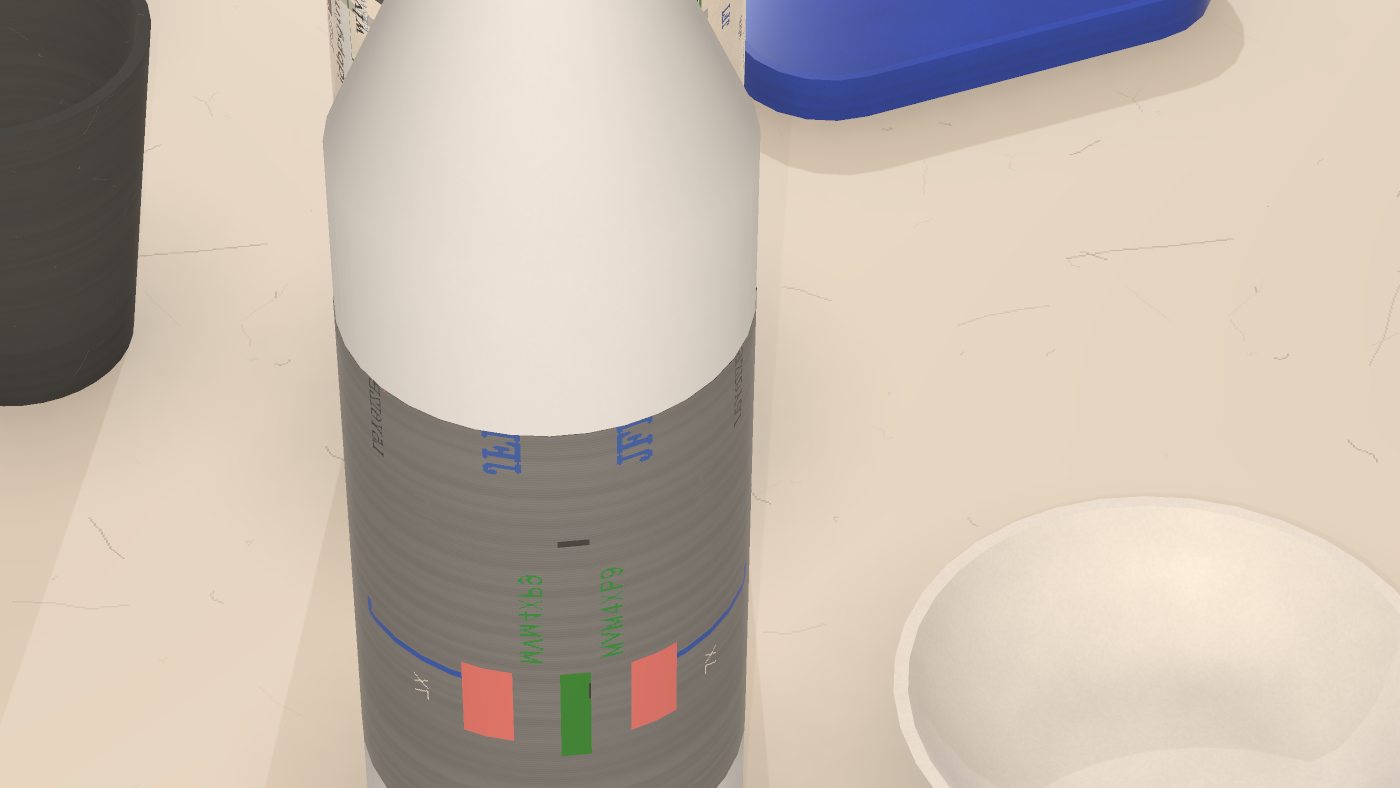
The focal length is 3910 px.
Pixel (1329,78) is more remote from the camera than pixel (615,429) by 32.0 centimetres.
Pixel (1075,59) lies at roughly 100.0 centimetres from the camera.
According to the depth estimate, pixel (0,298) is 87.2 centimetres from the camera.
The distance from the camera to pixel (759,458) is 89.0 centimetres.
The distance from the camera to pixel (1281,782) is 81.3 centimetres.
